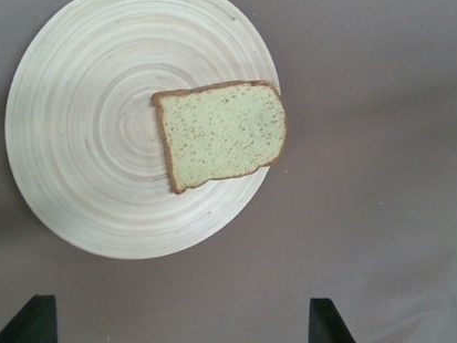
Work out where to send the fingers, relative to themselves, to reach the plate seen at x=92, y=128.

11.3 centimetres left; 5.4 centimetres up; 28.3 centimetres forward

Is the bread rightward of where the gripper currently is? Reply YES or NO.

YES

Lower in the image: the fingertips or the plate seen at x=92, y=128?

the fingertips

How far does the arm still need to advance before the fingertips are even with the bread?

32.1 centimetres

